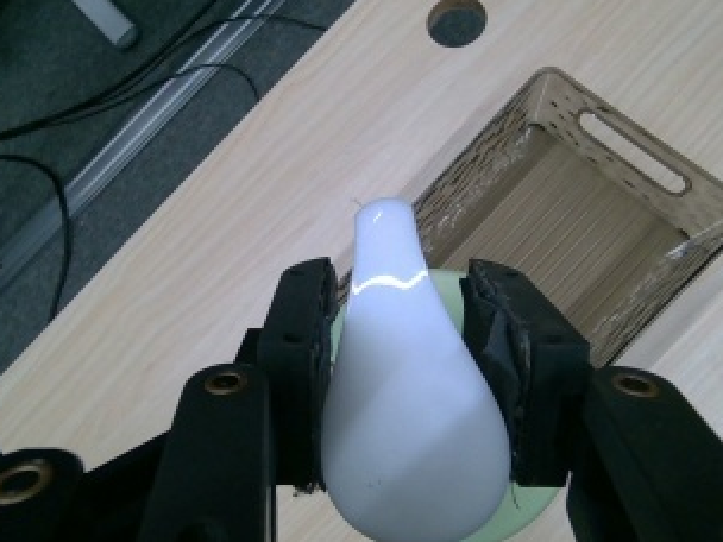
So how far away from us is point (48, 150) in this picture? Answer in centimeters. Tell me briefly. Point (48, 150) lies at roughly 129.2 cm from the camera.
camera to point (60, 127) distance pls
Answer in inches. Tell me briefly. The depth of point (60, 127) is 51.1 in.
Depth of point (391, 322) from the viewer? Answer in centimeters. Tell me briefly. In this image, the depth of point (391, 322) is roughly 9.7 cm.
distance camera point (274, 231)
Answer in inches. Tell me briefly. The z-distance from the camera to point (274, 231) is 17.2 in.
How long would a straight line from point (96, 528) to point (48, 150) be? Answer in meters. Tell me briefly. Point (96, 528) and point (48, 150) sit about 1.486 m from each other.
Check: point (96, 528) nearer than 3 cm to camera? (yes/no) no
